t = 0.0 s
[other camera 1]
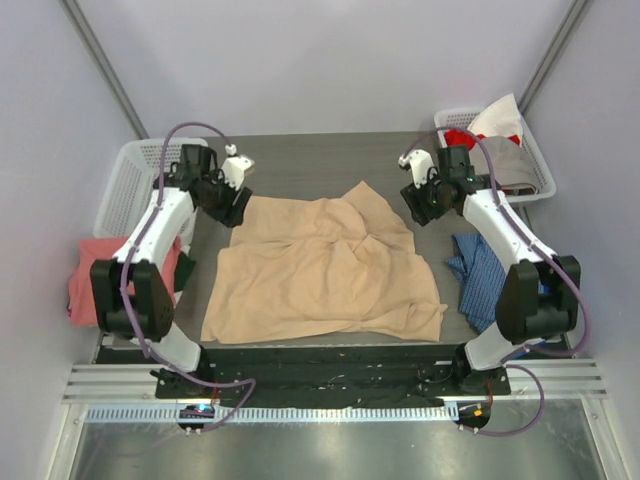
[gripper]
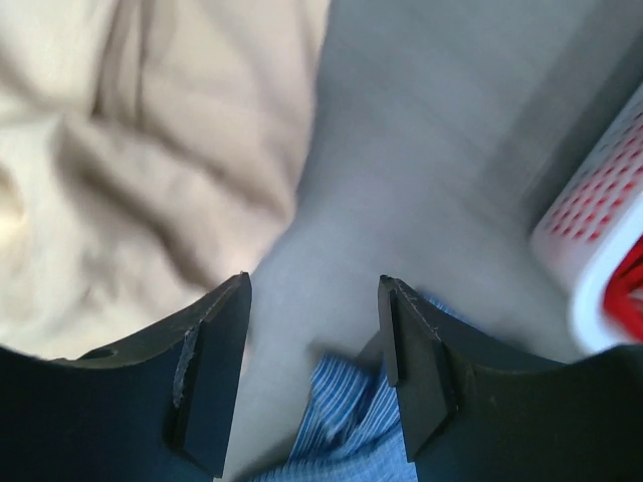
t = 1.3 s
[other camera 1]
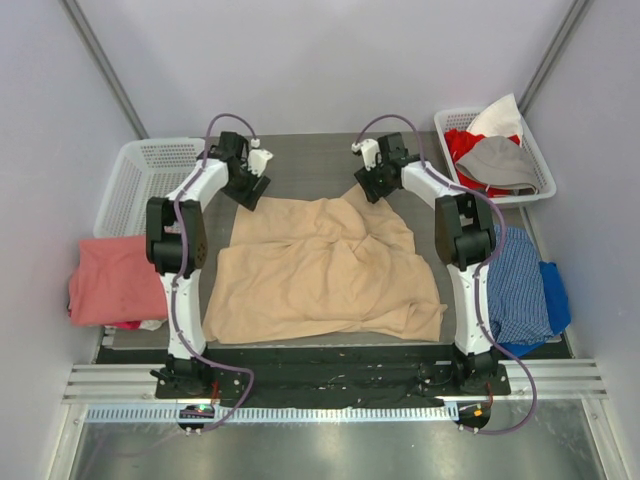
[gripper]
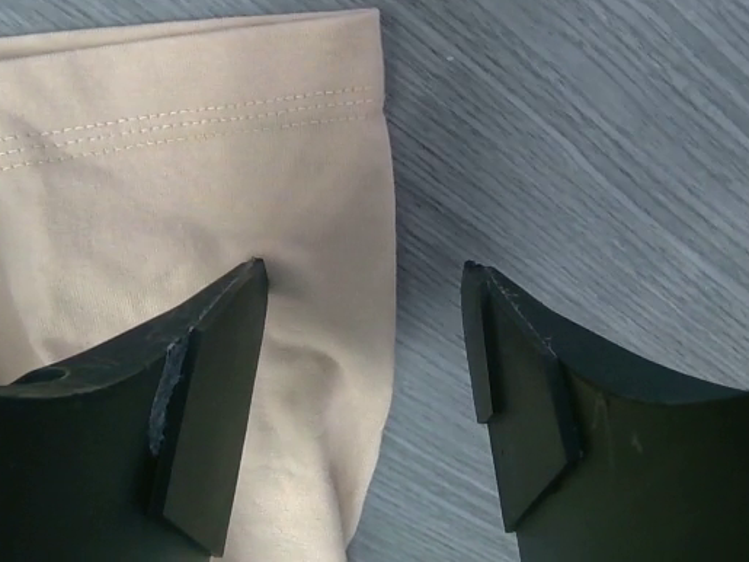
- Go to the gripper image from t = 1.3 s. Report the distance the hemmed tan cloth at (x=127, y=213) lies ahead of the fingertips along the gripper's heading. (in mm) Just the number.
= 11
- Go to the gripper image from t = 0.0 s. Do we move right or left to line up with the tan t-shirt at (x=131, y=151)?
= left
